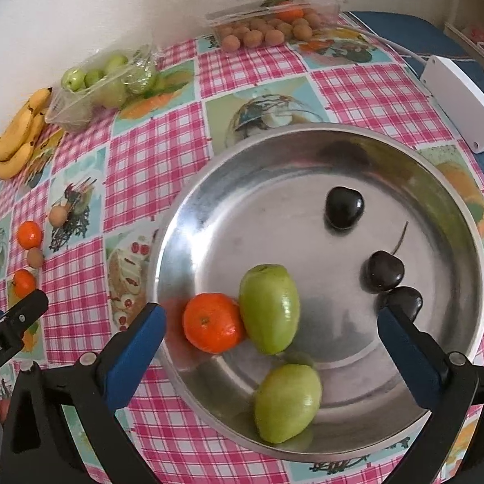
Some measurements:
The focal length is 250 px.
max dimension of the green fruit:
2 inches
viewer distance to the green fruit:
5 inches
the metal bowl distance from lens:
6 inches
